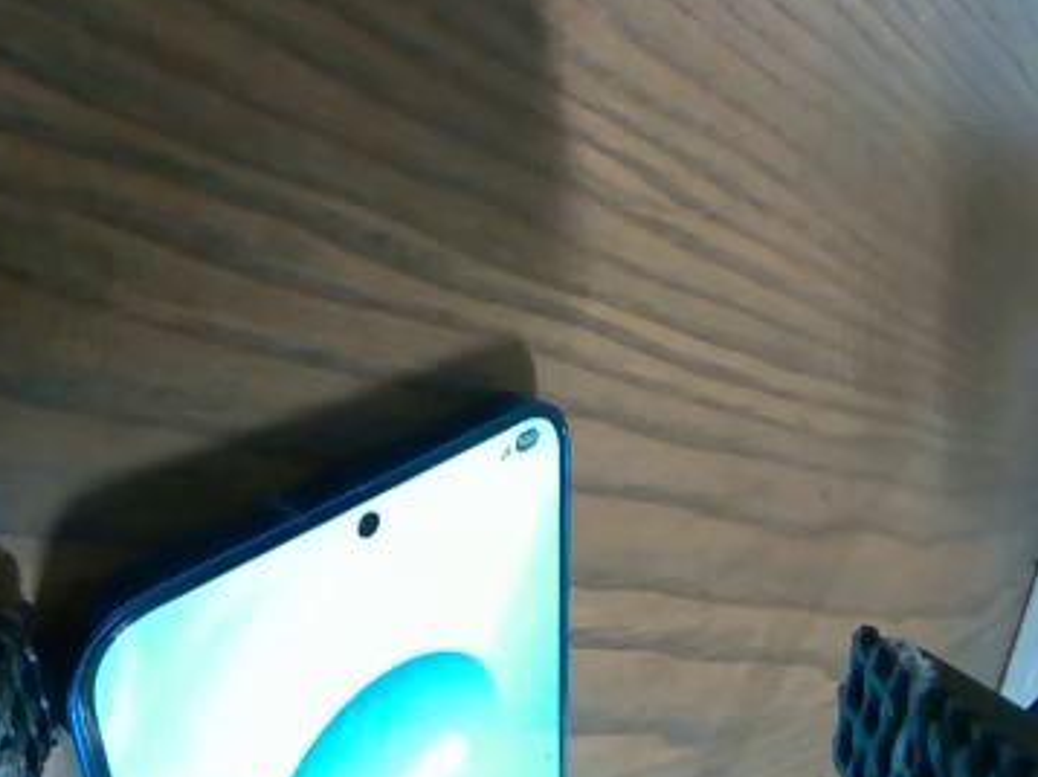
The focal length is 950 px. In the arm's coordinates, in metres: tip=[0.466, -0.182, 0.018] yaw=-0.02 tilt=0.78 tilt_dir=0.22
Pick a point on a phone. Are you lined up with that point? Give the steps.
Phone: at (317, 691)
Spot straight below the gripper: (305, 604)
Error right in the picture ≈ 0.001 m
Error up in the picture ≈ -0.012 m
Picture right, in the arm's axes = (cos(yaw), sin(yaw)) = (cos(-0.02), sin(-0.02)) = (1.000, -0.020)
Picture up, in the arm's axes = (-sin(yaw), cos(yaw)) = (0.020, 1.000)
Move = error right × picture right + error up × picture up = 0.001 × (1.000, -0.020) + (-0.012) × (0.020, 1.000) = (0.001, -0.012) m
Goal = tip + move = (0.466, -0.182) + (0.001, -0.012) = (0.467, -0.194) m
Distance to move = √(0.001² + (-0.012)²) = 0.012 m
Lined up (within 0.02 m)? 0.012 < 0.02, so yes
